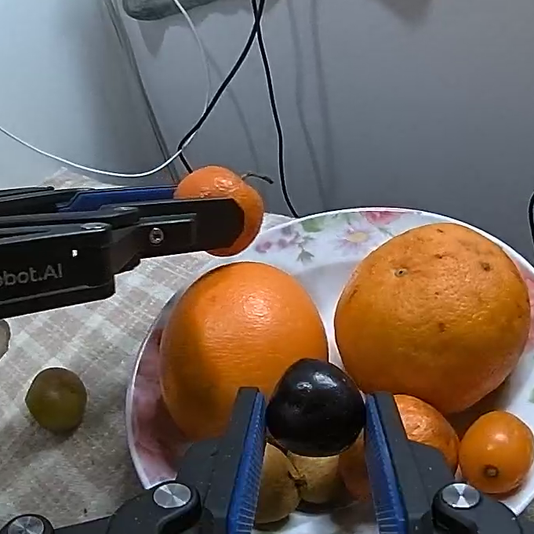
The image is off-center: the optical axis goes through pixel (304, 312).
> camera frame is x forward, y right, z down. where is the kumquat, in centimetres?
(12.6, 5.4, 4.9)
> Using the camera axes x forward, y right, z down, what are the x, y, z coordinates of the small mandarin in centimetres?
(13.7, 3.4, 4.2)
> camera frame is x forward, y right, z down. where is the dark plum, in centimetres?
(11.5, 0.2, 3.0)
